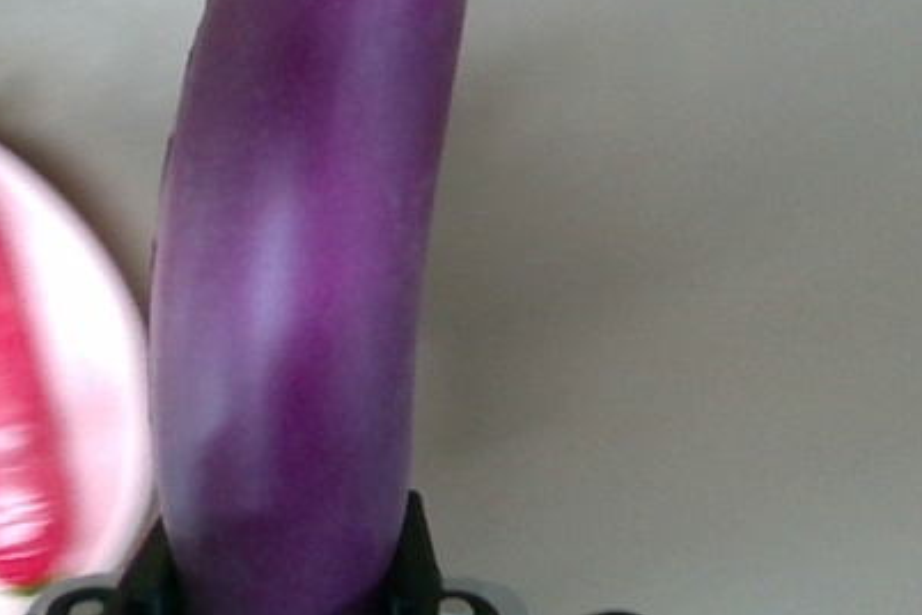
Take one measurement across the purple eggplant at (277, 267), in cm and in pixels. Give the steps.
Physical size ≈ 3.4 cm
Edge pixels: (154, 253), (420, 284)
Size in the image = sqrt((420 - 154)^2 + (284 - 253)^2) = 268 px
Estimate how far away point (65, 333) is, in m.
0.276
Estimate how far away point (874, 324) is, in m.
0.279
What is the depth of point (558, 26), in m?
0.256
